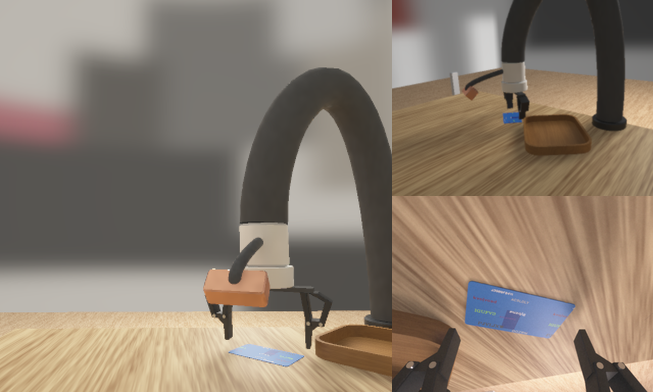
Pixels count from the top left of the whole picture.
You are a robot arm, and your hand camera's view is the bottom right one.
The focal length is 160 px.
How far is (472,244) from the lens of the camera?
0.095 metres

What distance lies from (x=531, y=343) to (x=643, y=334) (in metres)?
0.113

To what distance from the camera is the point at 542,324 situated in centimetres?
14.7

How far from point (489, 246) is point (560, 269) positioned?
48mm

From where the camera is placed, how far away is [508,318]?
0.141 metres

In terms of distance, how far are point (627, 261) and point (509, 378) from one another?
229 millimetres

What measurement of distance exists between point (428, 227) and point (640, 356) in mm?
251

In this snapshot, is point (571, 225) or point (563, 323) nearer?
point (571, 225)

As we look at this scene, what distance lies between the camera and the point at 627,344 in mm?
175

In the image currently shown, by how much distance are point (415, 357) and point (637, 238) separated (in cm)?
24.4

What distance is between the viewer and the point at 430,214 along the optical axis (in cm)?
8.3

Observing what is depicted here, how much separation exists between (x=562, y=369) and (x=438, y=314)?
0.178 metres

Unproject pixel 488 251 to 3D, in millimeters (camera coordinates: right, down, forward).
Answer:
(-20, -26, 98)

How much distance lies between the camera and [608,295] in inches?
4.83

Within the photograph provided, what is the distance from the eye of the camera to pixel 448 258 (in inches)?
3.98

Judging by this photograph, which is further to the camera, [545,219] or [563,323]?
[563,323]

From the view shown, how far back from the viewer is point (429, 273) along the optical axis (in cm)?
10.9

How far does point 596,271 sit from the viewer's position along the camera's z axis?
0.108m

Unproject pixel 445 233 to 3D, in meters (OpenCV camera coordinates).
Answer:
(-0.043, -0.034, 0.090)

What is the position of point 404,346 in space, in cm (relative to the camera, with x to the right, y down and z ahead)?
(-12.9, 5.8, 17.3)
